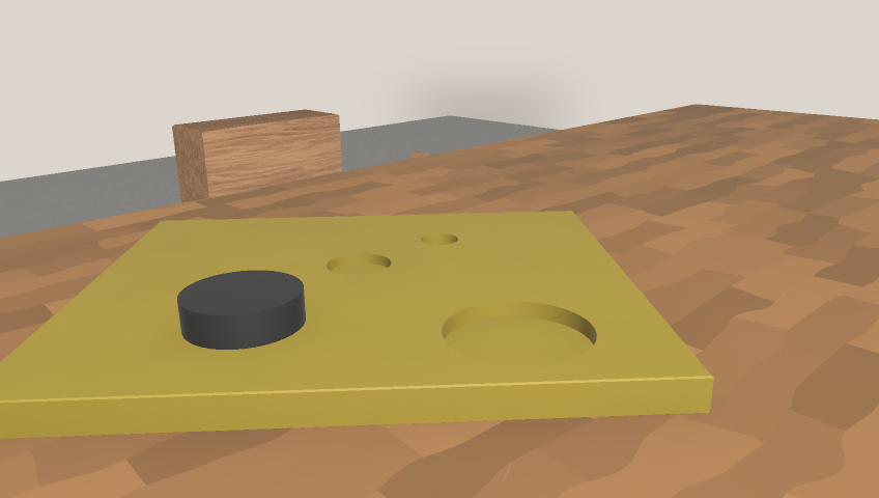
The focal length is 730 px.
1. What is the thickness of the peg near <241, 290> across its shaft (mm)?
around 40 millimeters
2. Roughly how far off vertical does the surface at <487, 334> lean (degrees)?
around 90°
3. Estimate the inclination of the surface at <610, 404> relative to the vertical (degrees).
around 0°
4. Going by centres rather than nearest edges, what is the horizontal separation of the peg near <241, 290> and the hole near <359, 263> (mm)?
around 67 millimeters
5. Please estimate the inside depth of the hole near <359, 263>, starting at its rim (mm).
around 4 millimeters
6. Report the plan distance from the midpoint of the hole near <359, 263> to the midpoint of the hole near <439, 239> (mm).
around 47 millimeters
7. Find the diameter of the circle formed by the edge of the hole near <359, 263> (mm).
around 26 millimeters
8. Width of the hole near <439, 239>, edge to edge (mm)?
around 17 millimeters
